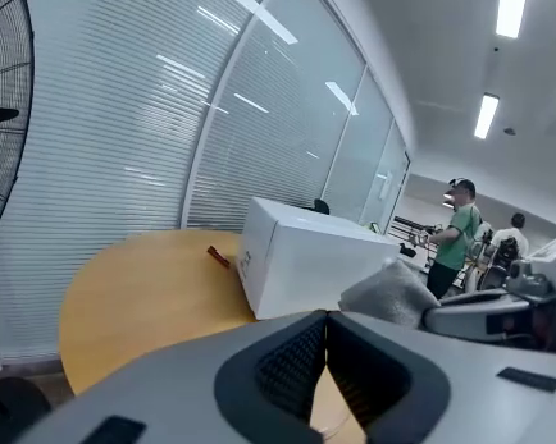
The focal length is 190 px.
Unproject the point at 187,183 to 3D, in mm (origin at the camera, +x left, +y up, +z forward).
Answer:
(426, 176, 890)

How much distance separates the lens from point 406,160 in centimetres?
307.2

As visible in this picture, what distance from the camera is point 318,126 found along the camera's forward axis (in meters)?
1.29

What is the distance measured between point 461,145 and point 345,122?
3400 mm

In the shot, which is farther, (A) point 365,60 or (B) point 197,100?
(A) point 365,60

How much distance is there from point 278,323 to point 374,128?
2.32 m

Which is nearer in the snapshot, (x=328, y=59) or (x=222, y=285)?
(x=222, y=285)

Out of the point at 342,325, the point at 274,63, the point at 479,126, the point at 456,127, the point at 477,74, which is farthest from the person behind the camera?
the point at 456,127

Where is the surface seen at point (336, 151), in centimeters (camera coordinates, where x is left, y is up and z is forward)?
(-48.3, 61.1, 154.1)

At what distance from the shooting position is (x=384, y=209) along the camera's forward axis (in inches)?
120.49

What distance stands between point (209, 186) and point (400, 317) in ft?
3.20

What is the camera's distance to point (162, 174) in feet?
2.63

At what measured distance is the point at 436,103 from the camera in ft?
7.01

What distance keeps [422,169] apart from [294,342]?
4.69 m

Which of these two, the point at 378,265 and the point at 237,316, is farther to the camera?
the point at 378,265

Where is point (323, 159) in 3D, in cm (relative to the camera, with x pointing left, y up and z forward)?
(-35.1, 50.7, 146.8)

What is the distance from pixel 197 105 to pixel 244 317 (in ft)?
2.79

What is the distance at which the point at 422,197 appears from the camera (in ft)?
12.49

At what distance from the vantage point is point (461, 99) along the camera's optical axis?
173.3 centimetres

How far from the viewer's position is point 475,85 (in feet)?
4.47

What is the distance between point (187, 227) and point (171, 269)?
43.8 centimetres

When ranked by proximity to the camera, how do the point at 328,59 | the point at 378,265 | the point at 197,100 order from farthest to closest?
the point at 328,59, the point at 197,100, the point at 378,265

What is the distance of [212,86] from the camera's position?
77.1cm
